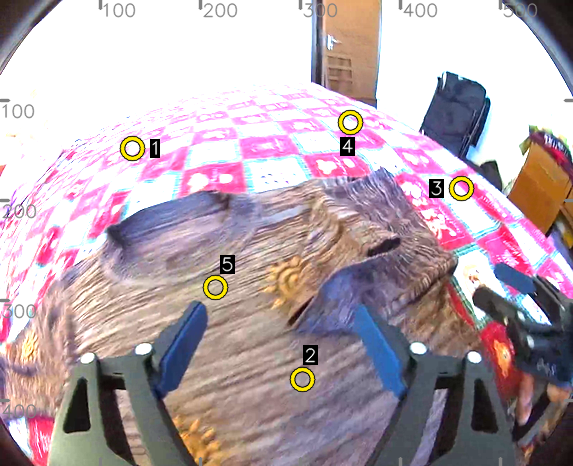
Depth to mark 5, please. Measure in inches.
7.1 inches
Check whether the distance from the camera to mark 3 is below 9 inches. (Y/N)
N
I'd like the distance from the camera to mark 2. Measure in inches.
5.1 inches
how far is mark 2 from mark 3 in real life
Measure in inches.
15.8 inches
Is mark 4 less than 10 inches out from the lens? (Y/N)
N
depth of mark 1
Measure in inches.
17.5 inches
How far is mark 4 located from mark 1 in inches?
22.3 inches
